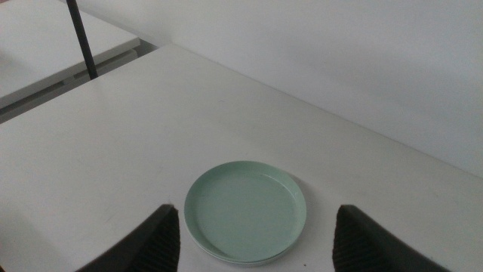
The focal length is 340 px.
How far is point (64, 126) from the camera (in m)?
0.692
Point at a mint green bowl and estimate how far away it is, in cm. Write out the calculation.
Position in the image: (245, 208)
Edge pixels: (187, 193), (301, 231)
Size in the image = sqrt((301 - 187)^2 + (231 - 193)^2) = 120 px
True size ≈ 18.6 cm
Distance = focal length * true size / size in the image = 340 * 18.6 / 120 = 52.7 cm
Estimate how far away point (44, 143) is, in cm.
65.4
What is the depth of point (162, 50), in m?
0.928
